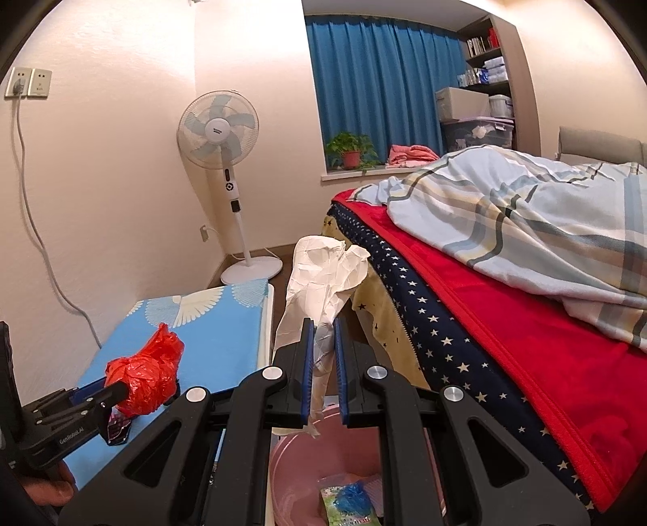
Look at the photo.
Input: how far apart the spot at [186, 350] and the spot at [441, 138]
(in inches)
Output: 102 inches.
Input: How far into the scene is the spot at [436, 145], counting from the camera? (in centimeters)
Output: 206 centimeters.
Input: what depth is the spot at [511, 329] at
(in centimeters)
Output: 20 centimeters.
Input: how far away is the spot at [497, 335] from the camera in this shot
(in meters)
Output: 0.21 meters.
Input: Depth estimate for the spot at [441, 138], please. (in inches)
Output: 80 inches.
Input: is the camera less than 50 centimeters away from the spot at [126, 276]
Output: No.
